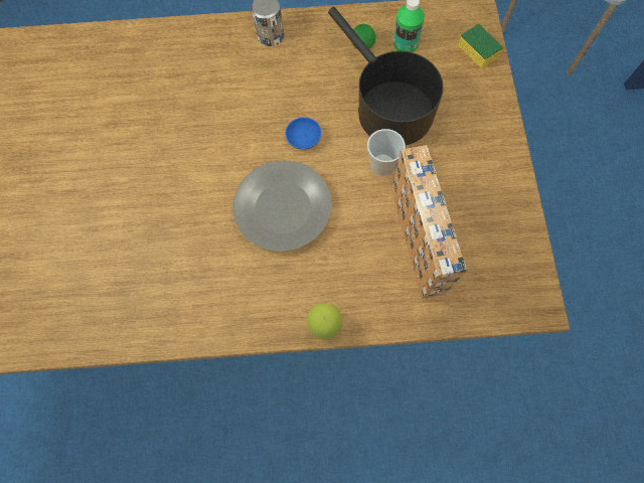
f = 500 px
Estimate the extra distance from the camera to the spot at (291, 1) compared with the pot at (394, 90). -> 128 cm
Is the can at (268, 21) out past 70 cm from the camera? -> yes
Quick one: the box at (427, 223) or the spot at (511, 163), which is farther out from the camera? -> the spot at (511, 163)
closest to cam between the cup at (384, 150) and the spot at (328, 0)? -> the cup at (384, 150)
depth from camera for the spot at (496, 256) -> 115 cm
I'm checking: the spot at (484, 441) further than 80 cm from the camera? -> yes
What's the camera depth reading for the spot at (245, 117)? -> 130 cm
Determine the distance from the spot at (496, 256) to the cup at (384, 150). -> 37 cm
